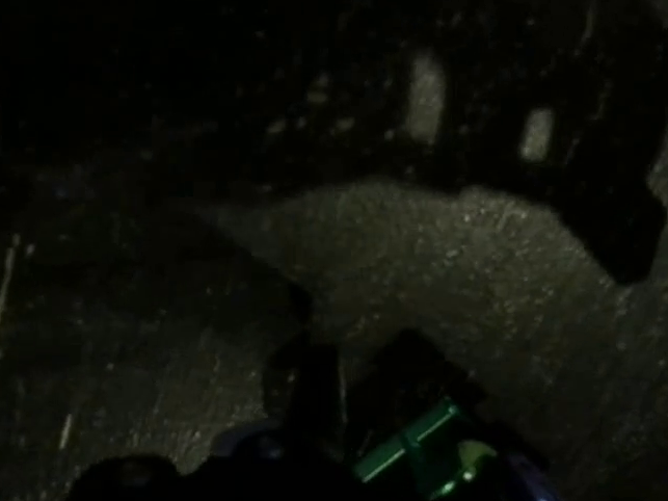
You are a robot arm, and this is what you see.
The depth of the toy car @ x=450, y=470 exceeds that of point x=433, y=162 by 0.027 m.
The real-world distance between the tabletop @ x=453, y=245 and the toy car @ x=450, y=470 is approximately 0.056 m.
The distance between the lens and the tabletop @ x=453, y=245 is 0.162 m.
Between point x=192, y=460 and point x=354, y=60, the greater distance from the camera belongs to point x=192, y=460.
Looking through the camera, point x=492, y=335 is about 0.176 m away.
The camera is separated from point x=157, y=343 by 0.162 m.
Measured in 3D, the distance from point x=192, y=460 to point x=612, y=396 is 0.107 m.
